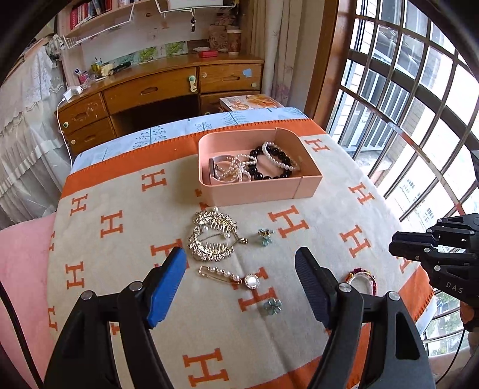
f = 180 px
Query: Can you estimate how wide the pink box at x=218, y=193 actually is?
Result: 18.4 cm.
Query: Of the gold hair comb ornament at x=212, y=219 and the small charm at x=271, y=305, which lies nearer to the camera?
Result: The small charm.
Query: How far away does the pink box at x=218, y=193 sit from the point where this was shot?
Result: 24.5 cm.
